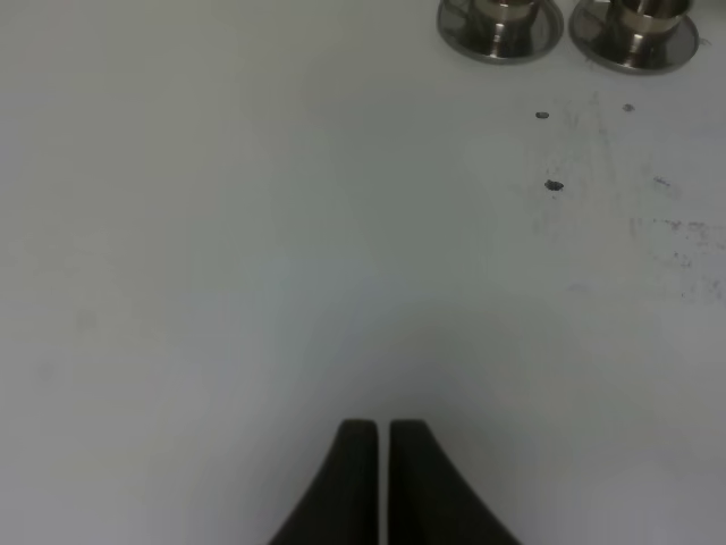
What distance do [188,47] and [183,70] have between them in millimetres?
25

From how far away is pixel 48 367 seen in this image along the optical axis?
334 mm

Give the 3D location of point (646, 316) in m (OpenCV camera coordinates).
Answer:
(0.144, 0.020, 0.360)

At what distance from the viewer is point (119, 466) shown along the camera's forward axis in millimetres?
308

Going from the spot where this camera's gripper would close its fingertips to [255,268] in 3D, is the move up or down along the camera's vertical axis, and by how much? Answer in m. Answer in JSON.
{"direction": "up", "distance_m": 0.035}

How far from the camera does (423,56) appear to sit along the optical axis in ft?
1.552

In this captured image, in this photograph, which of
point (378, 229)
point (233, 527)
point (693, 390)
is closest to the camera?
point (233, 527)

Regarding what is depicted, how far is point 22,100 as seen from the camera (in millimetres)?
435

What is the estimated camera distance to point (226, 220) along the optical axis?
38.5 cm

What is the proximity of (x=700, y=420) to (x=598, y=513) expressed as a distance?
7.2cm

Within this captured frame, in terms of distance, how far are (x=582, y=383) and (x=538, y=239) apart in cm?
8.8

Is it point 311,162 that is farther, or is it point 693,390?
point 311,162

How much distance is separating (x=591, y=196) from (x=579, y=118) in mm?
67

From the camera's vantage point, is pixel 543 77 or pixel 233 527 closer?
pixel 233 527

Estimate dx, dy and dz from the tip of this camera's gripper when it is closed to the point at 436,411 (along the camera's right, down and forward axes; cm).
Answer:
(2.8, 3.4, 20.2)

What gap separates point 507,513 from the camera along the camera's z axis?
0.301 meters

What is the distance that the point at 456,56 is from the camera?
0.474 metres

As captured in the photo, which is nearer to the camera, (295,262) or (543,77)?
(295,262)

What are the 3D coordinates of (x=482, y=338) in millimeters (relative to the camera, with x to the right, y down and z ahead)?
(57, 31, 348)

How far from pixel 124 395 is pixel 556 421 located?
20.4cm

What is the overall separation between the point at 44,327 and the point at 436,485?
0.303m

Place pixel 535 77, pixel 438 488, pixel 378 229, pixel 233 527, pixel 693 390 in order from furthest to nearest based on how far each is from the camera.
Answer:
pixel 535 77
pixel 378 229
pixel 693 390
pixel 233 527
pixel 438 488

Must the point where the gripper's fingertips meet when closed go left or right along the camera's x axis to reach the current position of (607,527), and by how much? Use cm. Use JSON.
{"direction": "right", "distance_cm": 9.9}

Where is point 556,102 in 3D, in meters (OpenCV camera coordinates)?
(0.122, -0.113, 0.451)

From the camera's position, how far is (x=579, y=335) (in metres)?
0.352

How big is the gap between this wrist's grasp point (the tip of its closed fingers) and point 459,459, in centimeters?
20.0

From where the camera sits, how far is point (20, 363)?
1.099ft
